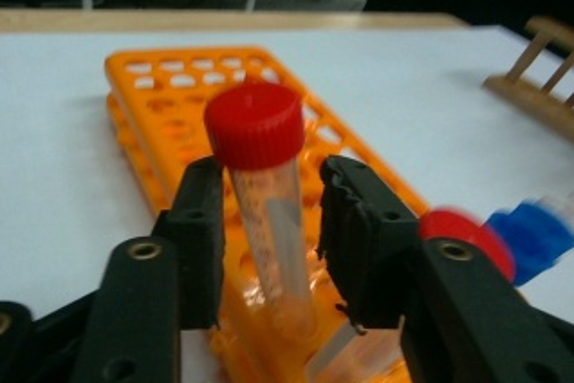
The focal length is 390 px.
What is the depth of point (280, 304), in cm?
11.7
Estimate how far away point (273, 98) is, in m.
0.089
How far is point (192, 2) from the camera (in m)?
2.102
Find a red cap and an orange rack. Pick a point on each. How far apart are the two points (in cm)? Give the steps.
Red cap: pixel (253, 116), depth: about 8.5 cm
Orange rack: pixel (165, 80), depth: about 24.1 cm
Offset across the image: about 6.7 cm
Depth offset = 24.1 - 8.5 = 15.6 cm
Straight-line distance = sqrt(offset across the image^2 + depth offset^2) = sqrt(6.7^2 + 15.6^2) = 17.0 cm
